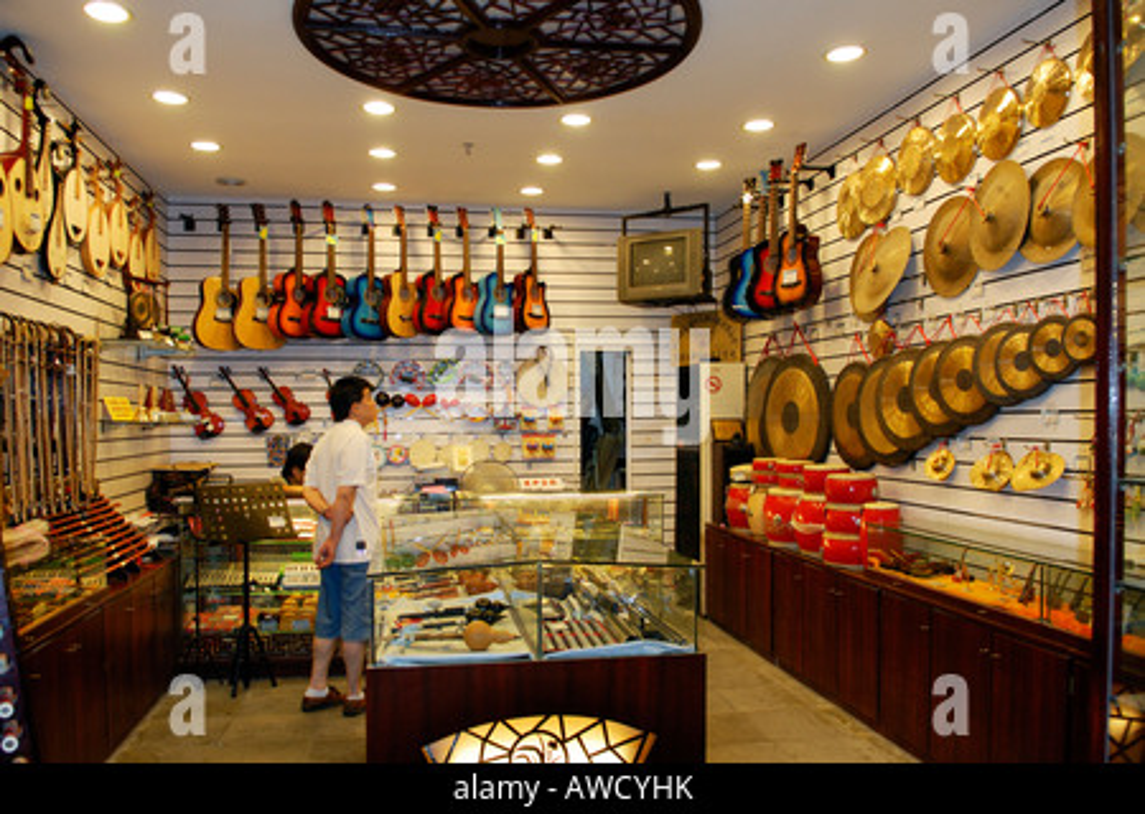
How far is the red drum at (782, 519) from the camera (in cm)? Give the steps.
Edge pixels: (783, 488), (777, 544)
True span ≈ 34.1 cm
Apparent span = √((783 - 777)² + (544 - 488)²) = 56 px
Focal length ≈ 870 px
Distance from the camera = focal length × true span / apparent span = 870 × 34.1 / 56 = 529.8 cm
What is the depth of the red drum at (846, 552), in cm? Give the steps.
Edge pixels: (821, 549), (862, 549)
True span ≈ 21.2 cm
Apparent span = 862 - 821 = 41 px
Distance from the camera = focal length × true span / apparent span = 870 × 21.2 / 41 = 449.9 cm
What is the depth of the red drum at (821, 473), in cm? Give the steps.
Edge pixels: (802, 472), (849, 471)
True span ≈ 27.0 cm
Apparent span = √((849 - 802)² + (472 - 471)²) = 47 px
Distance from the camera = focal length × true span / apparent span = 870 × 27.0 / 47 = 499.8 cm
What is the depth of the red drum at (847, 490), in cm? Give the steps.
Edge pixels: (824, 488), (877, 488)
True span ≈ 28.0 cm
Apparent span = 877 - 824 = 53 px
Distance from the camera = focal length × true span / apparent span = 870 × 28.0 / 53 = 459.6 cm
